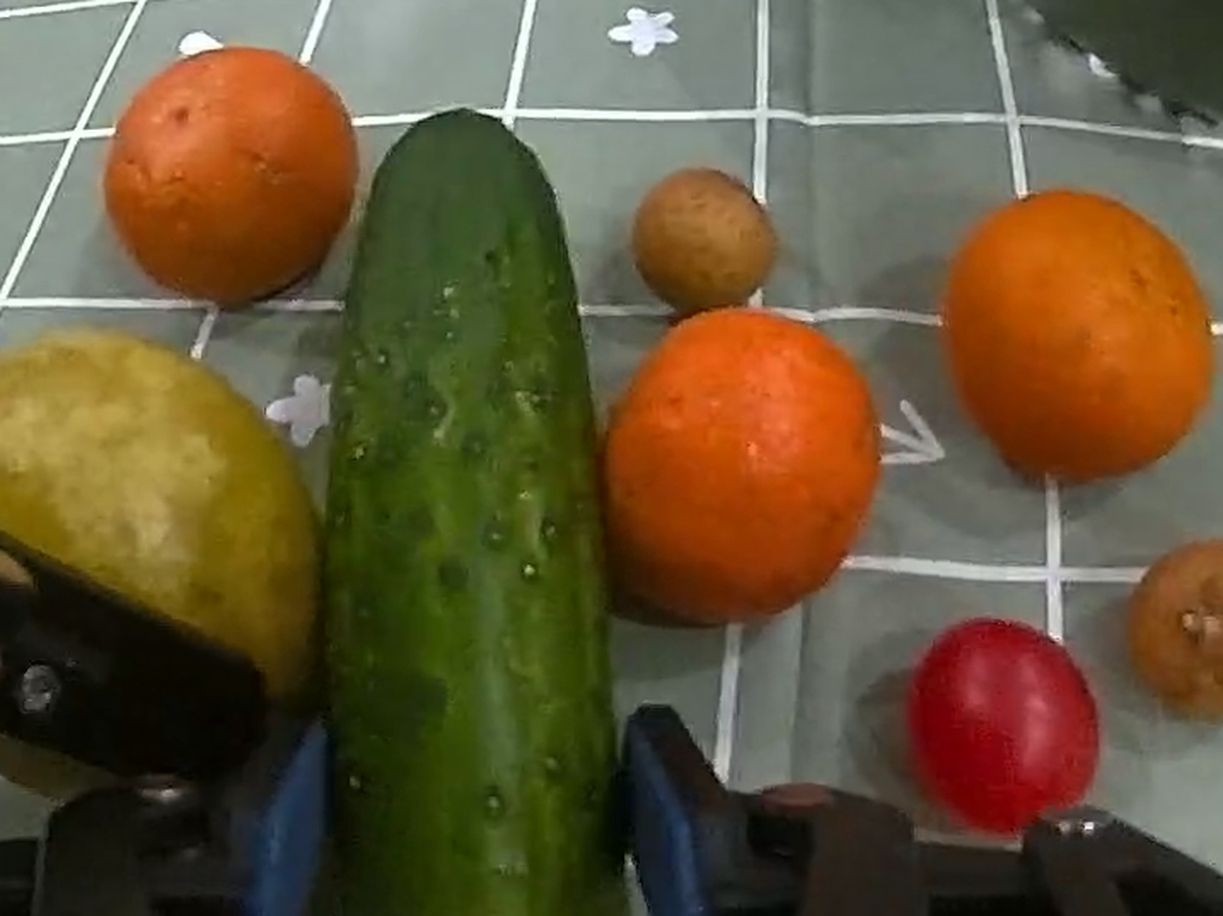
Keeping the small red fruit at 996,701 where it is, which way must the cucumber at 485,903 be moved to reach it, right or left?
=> Right.
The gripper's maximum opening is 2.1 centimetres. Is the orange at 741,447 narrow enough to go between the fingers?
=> No.
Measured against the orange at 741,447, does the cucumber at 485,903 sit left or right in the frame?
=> Left.
